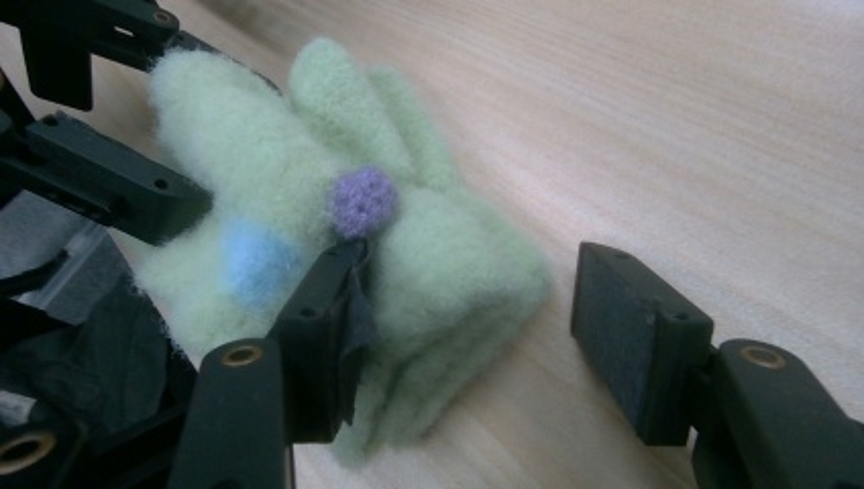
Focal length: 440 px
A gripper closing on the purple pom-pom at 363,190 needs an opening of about 0.5 inches.
